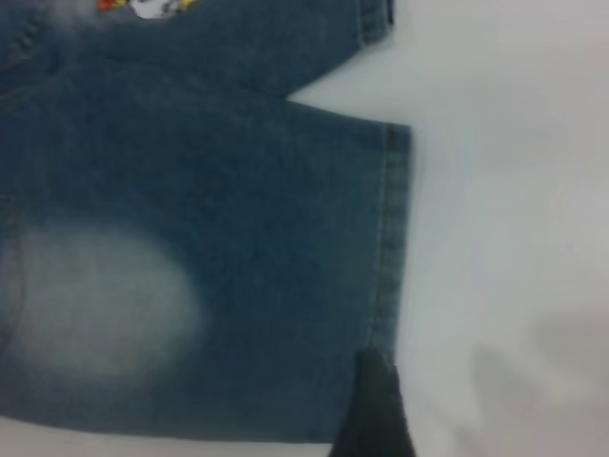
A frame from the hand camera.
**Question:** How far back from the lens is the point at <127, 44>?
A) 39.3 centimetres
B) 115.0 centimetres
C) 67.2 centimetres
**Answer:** A

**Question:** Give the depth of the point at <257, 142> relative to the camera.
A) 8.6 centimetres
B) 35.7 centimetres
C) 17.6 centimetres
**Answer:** B

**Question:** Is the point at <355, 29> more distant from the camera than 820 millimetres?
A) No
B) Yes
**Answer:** A

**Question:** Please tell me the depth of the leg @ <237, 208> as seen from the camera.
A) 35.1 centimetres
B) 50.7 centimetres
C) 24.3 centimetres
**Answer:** A

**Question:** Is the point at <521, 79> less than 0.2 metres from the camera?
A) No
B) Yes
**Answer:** A

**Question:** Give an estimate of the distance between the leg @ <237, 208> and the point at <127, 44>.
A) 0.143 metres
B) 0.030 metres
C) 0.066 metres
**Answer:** A

